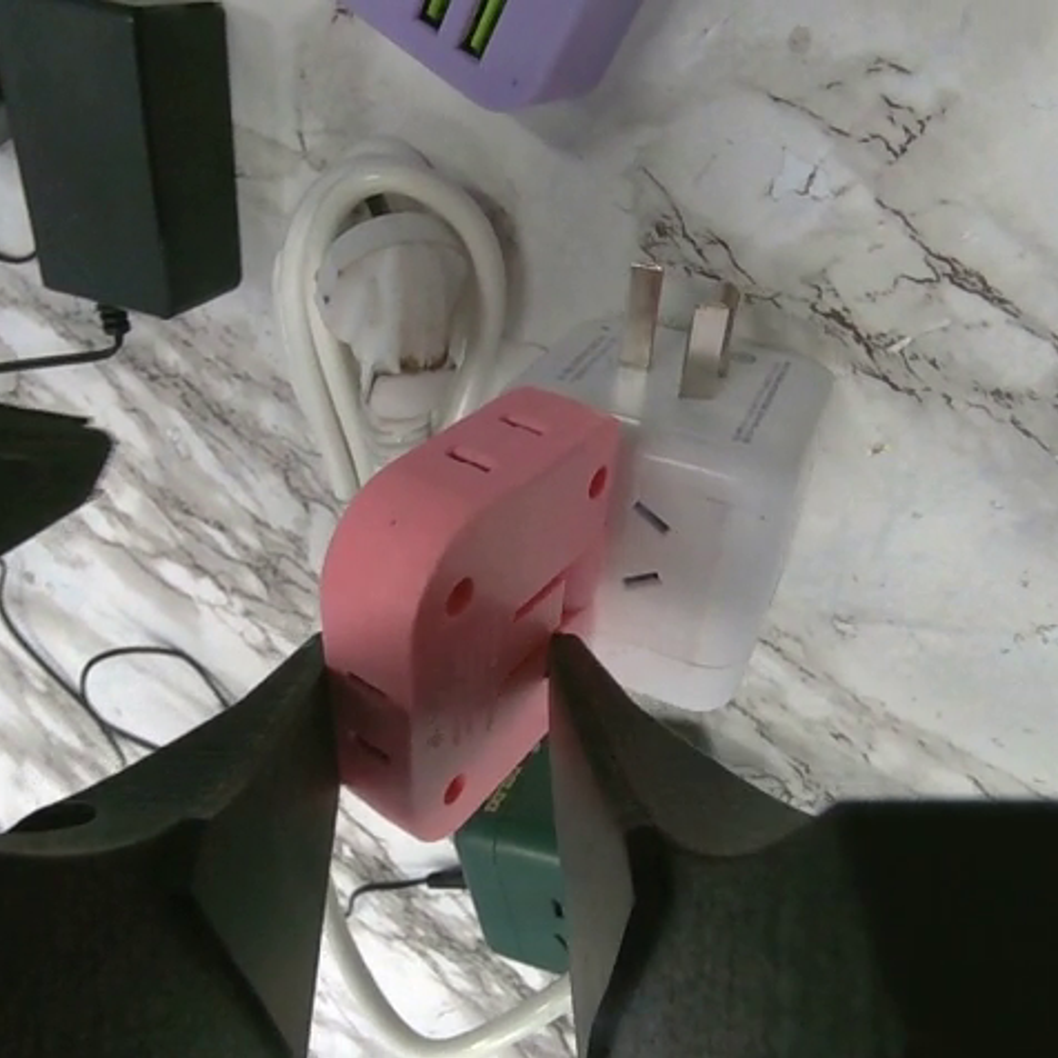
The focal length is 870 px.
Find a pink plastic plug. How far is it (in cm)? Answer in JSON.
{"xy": [467, 550], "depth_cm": 11.4}
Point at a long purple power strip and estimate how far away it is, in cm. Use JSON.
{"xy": [512, 54], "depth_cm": 15.1}
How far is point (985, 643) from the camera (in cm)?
19.8
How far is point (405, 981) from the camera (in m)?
0.416
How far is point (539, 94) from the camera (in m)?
0.154
